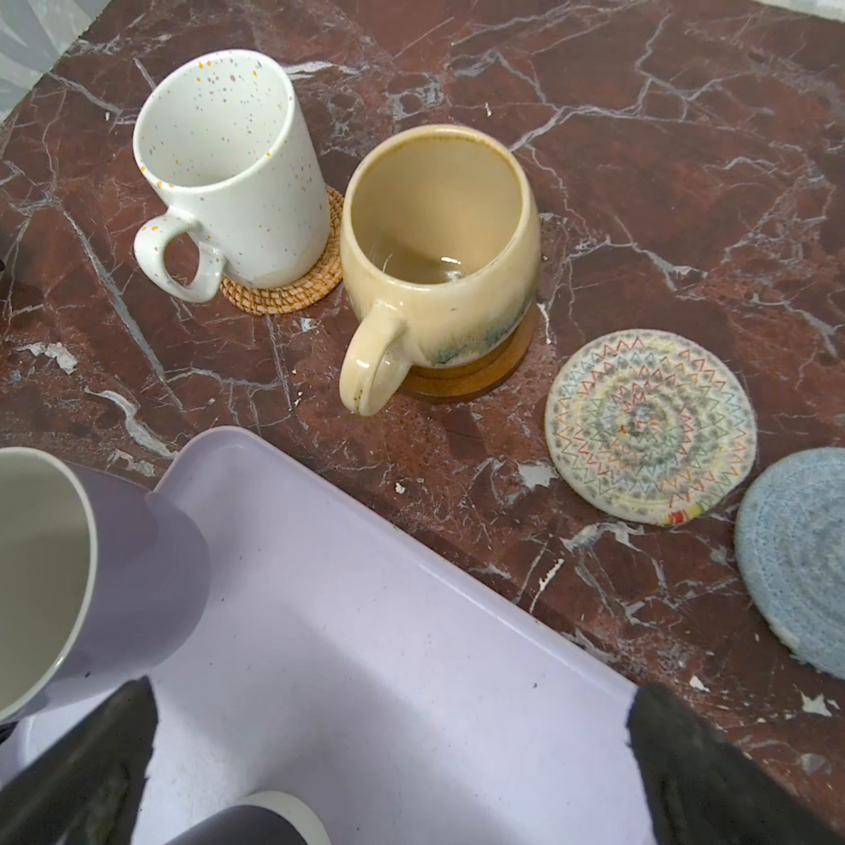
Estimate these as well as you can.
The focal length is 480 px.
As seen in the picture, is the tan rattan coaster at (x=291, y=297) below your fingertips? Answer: No.
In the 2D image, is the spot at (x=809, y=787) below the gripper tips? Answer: Yes.
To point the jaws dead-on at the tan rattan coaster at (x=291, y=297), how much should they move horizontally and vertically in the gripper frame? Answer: You'd go 6.7 centimetres left and 1.8 centimetres up.
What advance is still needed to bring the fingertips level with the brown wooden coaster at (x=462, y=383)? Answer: Still 20.2 centimetres.
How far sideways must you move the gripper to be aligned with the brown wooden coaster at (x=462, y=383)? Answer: Maybe 4.2 centimetres right.
